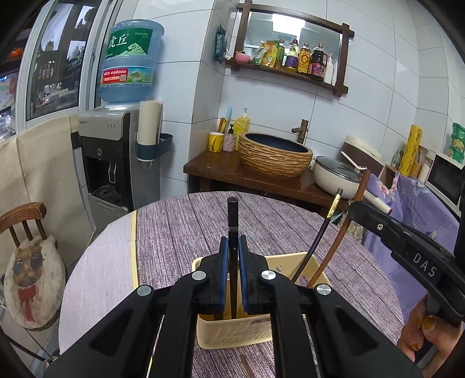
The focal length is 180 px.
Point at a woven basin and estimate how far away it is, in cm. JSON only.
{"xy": [273, 156], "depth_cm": 70.8}
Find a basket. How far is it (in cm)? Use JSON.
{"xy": [247, 330], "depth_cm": 14.1}
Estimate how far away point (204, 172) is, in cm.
76.7
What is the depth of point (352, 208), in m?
0.134
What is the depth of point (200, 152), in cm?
94.5
